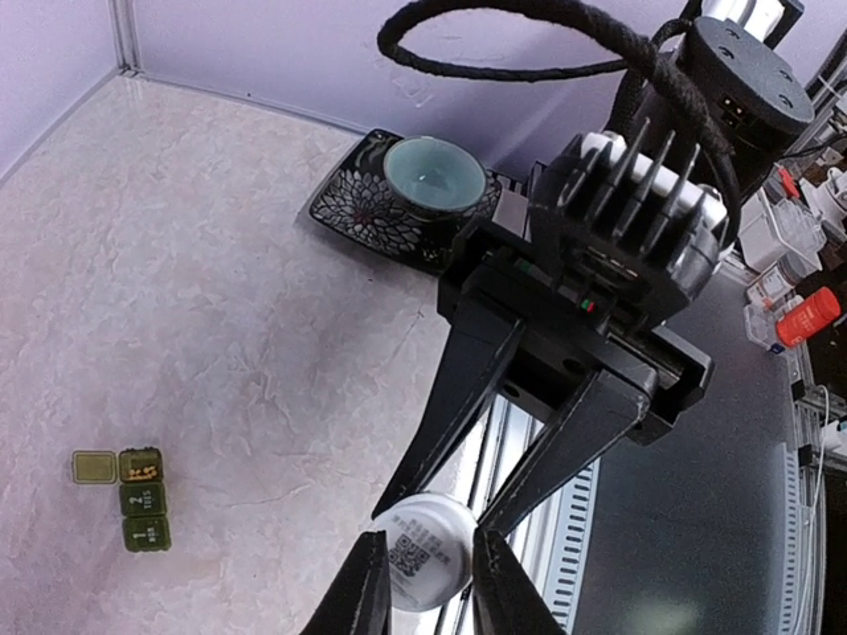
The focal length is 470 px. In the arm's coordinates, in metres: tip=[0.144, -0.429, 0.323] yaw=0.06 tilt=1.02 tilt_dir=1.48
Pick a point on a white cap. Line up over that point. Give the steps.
White cap: at (428, 528)
Where the gripper would land: (429, 549)
Error right in the image ≈ -0.001 m
Error up in the image ≈ 0.004 m
Image right, in the arm's axes = (cos(yaw), sin(yaw)) = (cos(0.06), sin(0.06)) = (0.998, 0.060)
Image up, in the arm's axes = (-sin(yaw), cos(yaw)) = (-0.060, 0.998)
Move = error right × image right + error up × image up = -0.001 × (0.998, 0.060) + 0.004 × (-0.060, 0.998) = (-0.001, 0.004) m
New position = tip + move = (0.144, -0.429) + (-0.001, 0.004) = (0.143, -0.425) m
Distance to move = √((-0.001)² + 0.004²) = 0.004 m
Already lined up (within 0.02 m)? 0.004 < 0.02, so yes
